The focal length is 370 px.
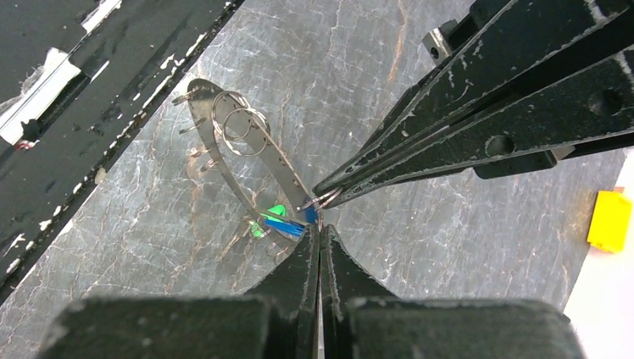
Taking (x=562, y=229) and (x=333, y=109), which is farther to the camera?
(x=562, y=229)

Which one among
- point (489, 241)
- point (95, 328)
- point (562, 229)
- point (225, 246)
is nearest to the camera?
point (95, 328)

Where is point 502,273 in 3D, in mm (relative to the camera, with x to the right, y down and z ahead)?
(275, 139, 533)

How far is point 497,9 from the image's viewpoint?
0.428 ft

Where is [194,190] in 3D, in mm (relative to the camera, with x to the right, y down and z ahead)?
(-105, 9, 317)

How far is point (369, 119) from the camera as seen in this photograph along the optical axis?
401mm

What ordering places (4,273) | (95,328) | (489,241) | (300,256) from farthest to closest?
(489,241) → (4,273) → (300,256) → (95,328)

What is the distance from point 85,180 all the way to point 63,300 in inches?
3.60

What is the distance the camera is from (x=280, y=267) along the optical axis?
98 millimetres

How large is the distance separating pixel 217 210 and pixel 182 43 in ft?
0.470

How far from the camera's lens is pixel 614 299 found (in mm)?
609

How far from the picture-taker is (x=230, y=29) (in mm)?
326

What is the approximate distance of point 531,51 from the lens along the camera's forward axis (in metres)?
0.107

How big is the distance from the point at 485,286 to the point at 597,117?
1.562 ft

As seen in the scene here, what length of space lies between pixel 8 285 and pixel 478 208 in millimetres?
502

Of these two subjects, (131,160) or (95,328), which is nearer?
(95,328)

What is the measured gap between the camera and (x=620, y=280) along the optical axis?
62.0 centimetres

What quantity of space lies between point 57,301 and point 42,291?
1.2cm

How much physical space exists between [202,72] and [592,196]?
2.284 feet

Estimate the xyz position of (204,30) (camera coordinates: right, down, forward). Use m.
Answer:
(-0.095, -0.127, 0.315)

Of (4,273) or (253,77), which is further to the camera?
(253,77)

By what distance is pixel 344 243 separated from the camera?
395 mm

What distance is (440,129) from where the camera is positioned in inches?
5.36
